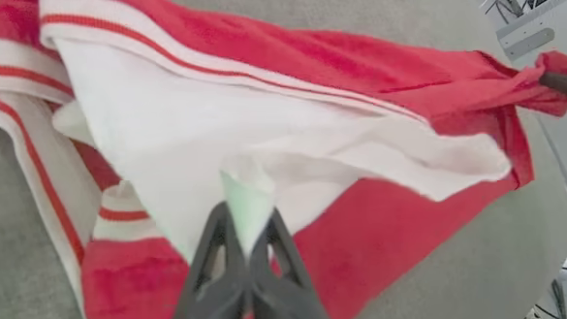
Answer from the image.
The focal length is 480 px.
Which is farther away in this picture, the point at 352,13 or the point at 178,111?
The point at 352,13.
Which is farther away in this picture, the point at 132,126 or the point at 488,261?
The point at 488,261.
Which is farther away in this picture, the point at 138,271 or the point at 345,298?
The point at 345,298.
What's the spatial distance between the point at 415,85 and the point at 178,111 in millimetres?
195 mm.
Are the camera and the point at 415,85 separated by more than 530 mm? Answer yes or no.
No.
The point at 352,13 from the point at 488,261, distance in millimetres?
193 mm.
